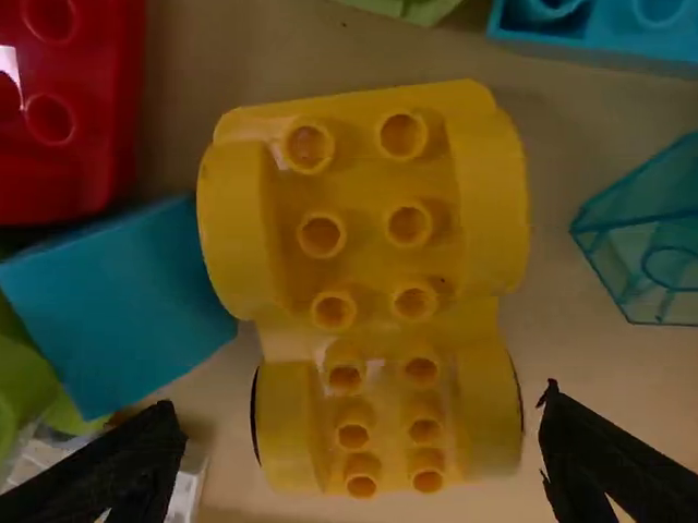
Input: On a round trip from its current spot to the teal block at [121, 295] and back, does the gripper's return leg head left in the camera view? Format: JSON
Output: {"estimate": "no"}
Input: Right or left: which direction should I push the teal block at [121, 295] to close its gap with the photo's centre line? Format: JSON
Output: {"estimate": "right"}
